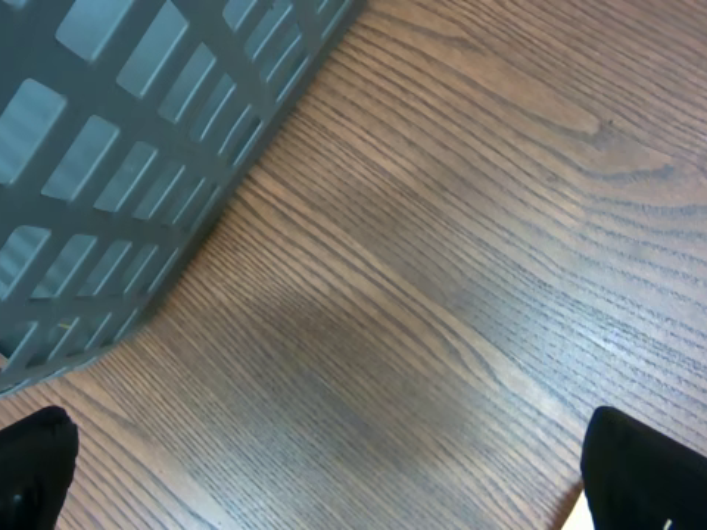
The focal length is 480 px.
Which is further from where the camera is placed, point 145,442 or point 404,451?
point 145,442

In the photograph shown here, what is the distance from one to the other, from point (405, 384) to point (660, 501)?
18.2 cm

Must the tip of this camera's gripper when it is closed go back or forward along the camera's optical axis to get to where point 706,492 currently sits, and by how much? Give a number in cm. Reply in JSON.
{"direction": "back", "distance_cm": 2.7}

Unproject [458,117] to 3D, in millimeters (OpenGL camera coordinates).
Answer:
(56, 79, -260)

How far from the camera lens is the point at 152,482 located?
266mm

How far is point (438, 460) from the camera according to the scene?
24.6 cm

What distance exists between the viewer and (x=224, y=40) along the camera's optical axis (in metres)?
0.154

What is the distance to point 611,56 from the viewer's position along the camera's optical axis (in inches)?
9.89

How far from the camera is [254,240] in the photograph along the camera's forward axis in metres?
0.270

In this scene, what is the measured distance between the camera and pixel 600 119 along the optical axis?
0.249m

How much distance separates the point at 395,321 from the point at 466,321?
0.036 metres

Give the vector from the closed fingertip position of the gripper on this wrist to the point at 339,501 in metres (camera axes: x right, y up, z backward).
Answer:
(0.000, -0.091, -0.156)

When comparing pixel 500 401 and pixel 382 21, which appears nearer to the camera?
pixel 500 401

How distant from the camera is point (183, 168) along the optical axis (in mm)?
184

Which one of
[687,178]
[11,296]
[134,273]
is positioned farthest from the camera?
[687,178]

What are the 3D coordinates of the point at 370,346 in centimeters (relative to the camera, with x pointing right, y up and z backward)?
(0.9, -4.3, -25.6)

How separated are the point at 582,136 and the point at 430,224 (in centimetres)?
8.8

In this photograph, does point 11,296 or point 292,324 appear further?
point 292,324

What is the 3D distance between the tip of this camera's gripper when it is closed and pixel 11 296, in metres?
0.108

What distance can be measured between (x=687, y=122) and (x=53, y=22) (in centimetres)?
27.1

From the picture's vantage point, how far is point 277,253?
267mm

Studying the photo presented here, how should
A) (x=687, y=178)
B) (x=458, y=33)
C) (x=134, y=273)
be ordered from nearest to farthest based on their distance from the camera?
(x=134, y=273)
(x=687, y=178)
(x=458, y=33)

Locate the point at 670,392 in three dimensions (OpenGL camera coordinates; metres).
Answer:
(0.150, -0.060, -0.234)

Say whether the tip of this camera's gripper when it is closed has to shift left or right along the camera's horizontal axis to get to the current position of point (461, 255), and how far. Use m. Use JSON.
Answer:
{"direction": "right", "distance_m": 0.063}

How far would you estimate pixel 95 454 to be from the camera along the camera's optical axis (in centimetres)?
27.2

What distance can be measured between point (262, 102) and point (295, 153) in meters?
0.061
